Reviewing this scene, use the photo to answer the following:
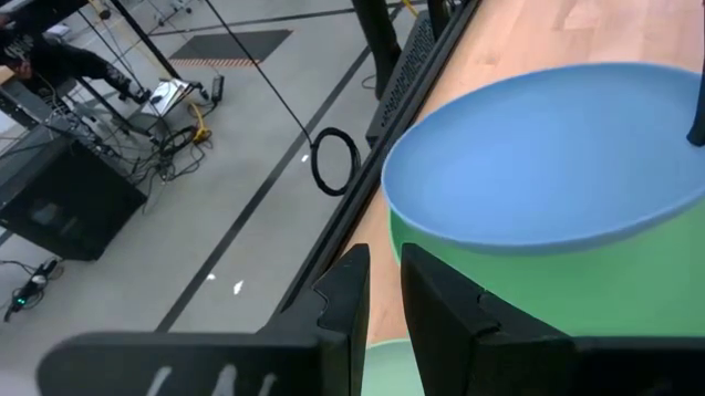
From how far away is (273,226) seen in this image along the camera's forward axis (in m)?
1.60

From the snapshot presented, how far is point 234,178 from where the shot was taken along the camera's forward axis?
193.5cm

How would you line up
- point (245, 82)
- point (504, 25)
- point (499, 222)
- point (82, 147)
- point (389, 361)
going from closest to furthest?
1. point (499, 222)
2. point (389, 361)
3. point (504, 25)
4. point (82, 147)
5. point (245, 82)

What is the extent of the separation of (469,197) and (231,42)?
3472mm

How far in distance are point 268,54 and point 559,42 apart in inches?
106.21

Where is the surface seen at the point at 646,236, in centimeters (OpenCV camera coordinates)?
(20.3, 2.6, 24.2)

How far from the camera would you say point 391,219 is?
11.51 inches

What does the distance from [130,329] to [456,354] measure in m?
1.84

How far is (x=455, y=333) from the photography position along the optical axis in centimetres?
6.5

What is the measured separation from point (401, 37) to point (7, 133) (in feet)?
8.79

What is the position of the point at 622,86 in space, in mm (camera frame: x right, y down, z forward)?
(181, -74, 236)

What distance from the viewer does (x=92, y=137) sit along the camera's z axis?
2.28 m

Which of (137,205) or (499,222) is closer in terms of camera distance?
(499,222)

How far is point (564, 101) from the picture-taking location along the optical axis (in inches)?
10.13

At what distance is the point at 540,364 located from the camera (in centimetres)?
4.0

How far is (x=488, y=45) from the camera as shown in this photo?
0.46m

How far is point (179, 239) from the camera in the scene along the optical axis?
1.78 m

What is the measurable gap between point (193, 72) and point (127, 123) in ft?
2.65

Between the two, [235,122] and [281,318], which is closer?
[281,318]

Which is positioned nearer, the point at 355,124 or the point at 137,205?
the point at 355,124

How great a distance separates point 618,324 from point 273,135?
1997mm

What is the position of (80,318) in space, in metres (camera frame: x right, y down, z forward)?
(-1.292, 0.570, 1.689)

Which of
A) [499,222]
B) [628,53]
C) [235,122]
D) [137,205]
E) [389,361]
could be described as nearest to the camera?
[499,222]
